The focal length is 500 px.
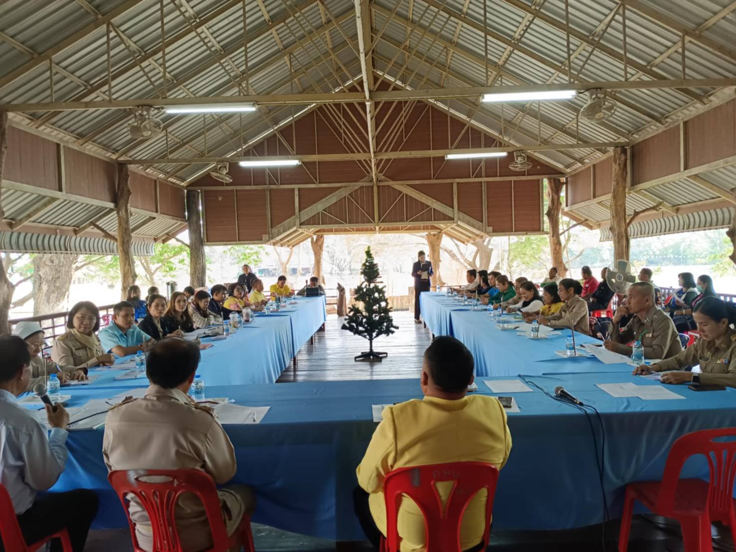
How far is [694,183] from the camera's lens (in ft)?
30.2

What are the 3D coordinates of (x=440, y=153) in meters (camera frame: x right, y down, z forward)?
(1.41, -2.38, 9.66)

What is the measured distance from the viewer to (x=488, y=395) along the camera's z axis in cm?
262

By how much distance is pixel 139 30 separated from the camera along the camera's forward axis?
6.89 metres

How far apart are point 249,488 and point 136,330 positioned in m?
2.57

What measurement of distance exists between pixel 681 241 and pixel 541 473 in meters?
45.7

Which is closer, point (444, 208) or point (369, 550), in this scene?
point (369, 550)

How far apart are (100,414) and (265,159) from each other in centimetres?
792

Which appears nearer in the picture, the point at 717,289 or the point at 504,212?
the point at 504,212

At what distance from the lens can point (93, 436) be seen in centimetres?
225

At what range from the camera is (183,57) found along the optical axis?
8.05 metres

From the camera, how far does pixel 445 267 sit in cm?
2928

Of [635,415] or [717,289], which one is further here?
[717,289]

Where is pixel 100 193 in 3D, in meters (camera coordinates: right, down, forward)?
(-5.11, -1.58, 9.52)

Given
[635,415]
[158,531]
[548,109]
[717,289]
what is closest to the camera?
[158,531]

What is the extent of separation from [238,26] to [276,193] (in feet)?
18.9

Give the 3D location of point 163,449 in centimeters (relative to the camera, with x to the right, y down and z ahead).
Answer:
(-70, 59, 171)

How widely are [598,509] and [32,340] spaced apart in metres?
3.25

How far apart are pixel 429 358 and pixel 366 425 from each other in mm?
657

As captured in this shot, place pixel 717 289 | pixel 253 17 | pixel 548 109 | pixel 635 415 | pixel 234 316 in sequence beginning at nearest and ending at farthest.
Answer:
pixel 635 415, pixel 234 316, pixel 253 17, pixel 548 109, pixel 717 289

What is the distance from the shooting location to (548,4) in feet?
23.6

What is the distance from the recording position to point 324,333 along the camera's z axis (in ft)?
35.0

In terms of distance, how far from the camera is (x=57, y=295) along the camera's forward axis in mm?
18438
